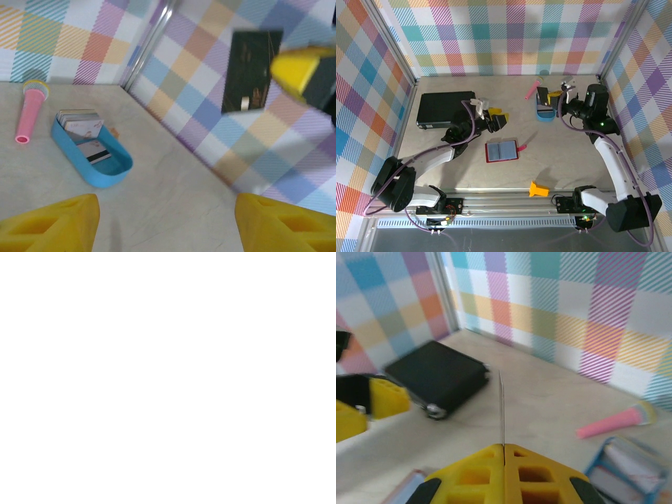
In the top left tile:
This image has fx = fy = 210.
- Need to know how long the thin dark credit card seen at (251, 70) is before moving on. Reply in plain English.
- It's about 81 millimeters long.
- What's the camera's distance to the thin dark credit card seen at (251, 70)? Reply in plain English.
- Approximately 203 millimeters.
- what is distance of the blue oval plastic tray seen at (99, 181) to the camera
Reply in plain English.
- It's about 372 millimeters away.
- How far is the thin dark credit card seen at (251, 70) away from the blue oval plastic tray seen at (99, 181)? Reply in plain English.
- Roughly 306 millimeters.
